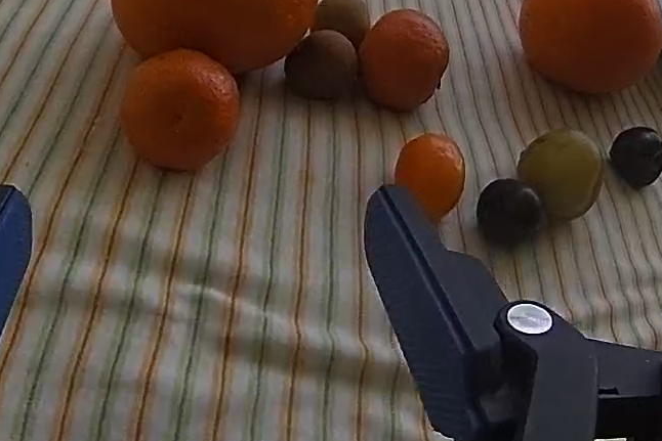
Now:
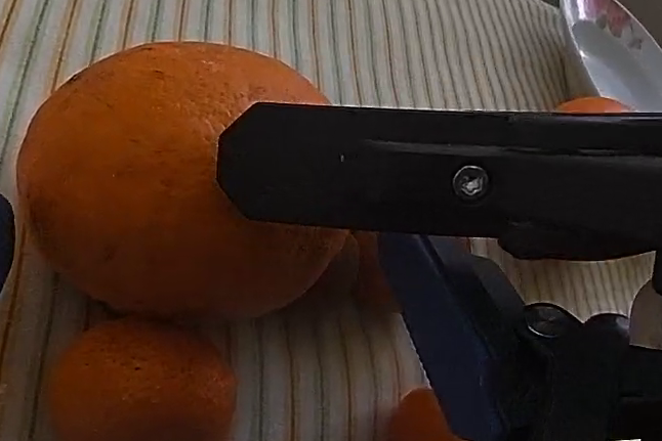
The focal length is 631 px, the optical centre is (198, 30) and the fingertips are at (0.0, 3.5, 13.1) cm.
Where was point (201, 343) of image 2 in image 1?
[222, 64]
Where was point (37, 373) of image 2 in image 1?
[121, 108]
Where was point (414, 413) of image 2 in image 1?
[417, 152]
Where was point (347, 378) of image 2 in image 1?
[359, 144]
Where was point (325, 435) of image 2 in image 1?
[337, 173]
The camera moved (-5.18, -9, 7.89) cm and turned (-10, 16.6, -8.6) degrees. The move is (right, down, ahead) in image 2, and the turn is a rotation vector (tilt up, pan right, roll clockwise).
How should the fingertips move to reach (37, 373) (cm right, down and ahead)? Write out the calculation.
In image 1: (121, 108)
Lens distortion: too large to triangulate
Depth ≈ 11.7 cm
Right of the camera ≈ -3.4 cm
Down from the camera ≈ 7.3 cm
Offset = (right, down, depth) − fingertips = (-3.4, 7.3, 11.7) − (0.0, 3.5, 13.1) = (-3.4, 3.8, -1.4) cm
Would closing now pinch that exact spot? no
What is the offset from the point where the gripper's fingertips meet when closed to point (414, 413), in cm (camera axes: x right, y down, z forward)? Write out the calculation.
In image 1: (417, 152)
Lens distortion: too large to triangulate
Depth ≈ 13.3 cm
Right of the camera ≈ 5.5 cm
Down from the camera ≈ 9.8 cm
Offset = (right, down, depth) − fingertips = (5.5, 9.8, 13.3) − (0.0, 3.5, 13.1) = (5.5, 6.3, 0.2) cm
Would closing now pinch that exact spot? no
